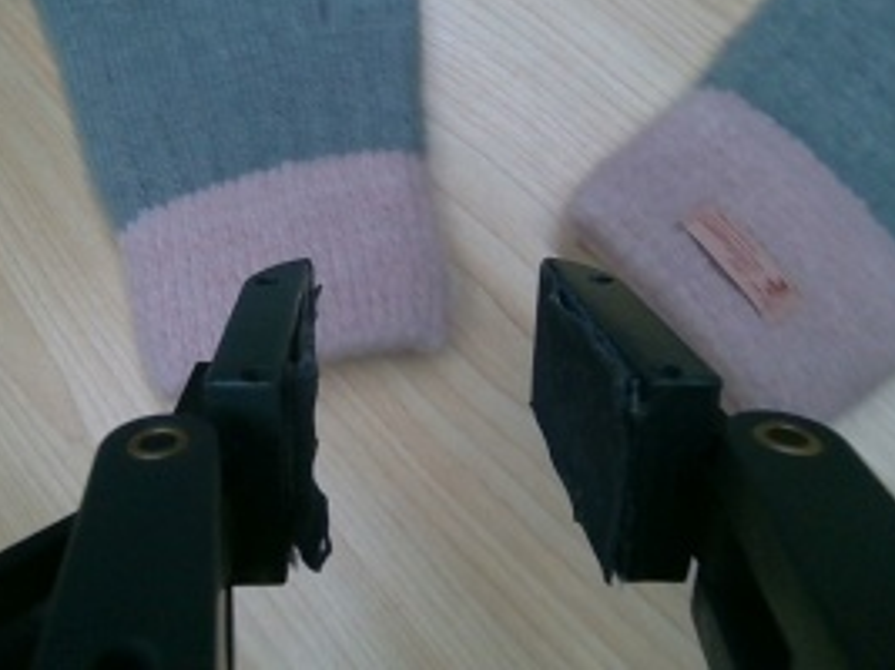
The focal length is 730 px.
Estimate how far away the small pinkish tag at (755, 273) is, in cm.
16.3
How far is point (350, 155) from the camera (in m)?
0.19
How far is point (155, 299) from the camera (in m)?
0.19
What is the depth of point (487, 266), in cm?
19.6
